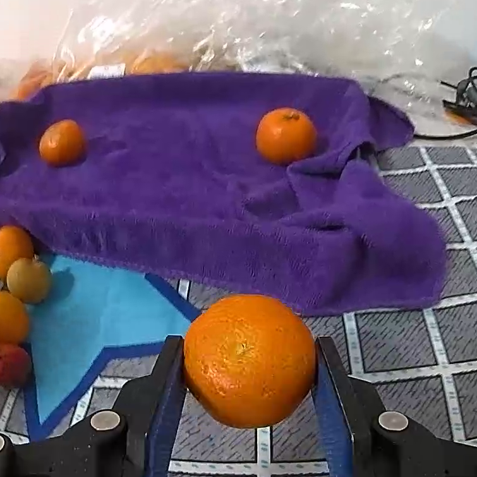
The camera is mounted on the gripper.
Q1. After a left-right flip of the picture, where would the orange seen at (249, 352) sit relative to the small red fruit seen at (7, 361): left or right?
A1. left

Q2. Turning the photo upside down by flipping it top to bottom, on which side would the small red fruit seen at (7, 361) appear, left or right?
A2. left

